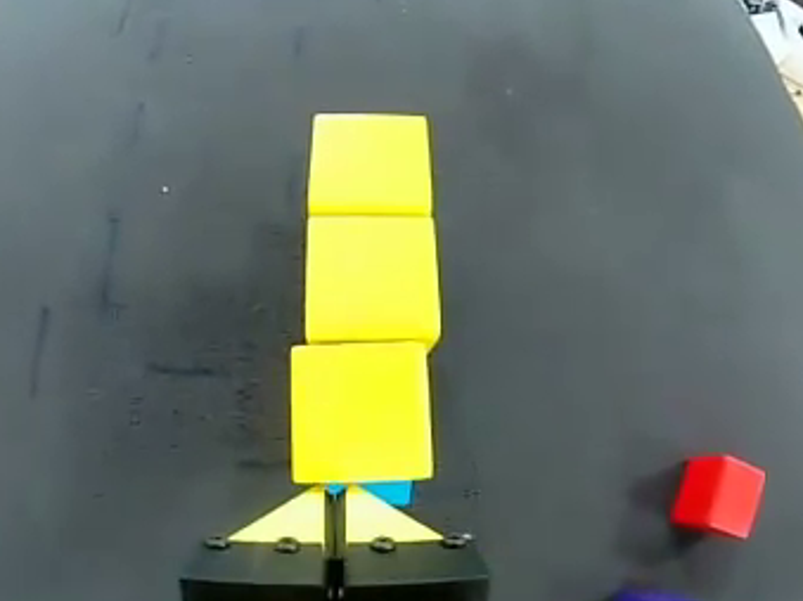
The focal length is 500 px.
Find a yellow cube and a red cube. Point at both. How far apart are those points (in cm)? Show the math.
Yellow cube: at (361, 398), depth ≈ 10.7 cm
Red cube: at (718, 502), depth ≈ 14.5 cm
Gap in the image plane ≈ 16.2 cm
Depth gap = 14.5 - 10.7 = 3.8 cm
Straight-line distance = sqrt(gap in the image plane^2 + depth gap^2) = sqrt(16.2^2 + 3.8^2) = 16.6 cm
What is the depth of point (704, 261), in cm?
20.6
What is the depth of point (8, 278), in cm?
21.4
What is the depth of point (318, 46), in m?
0.249
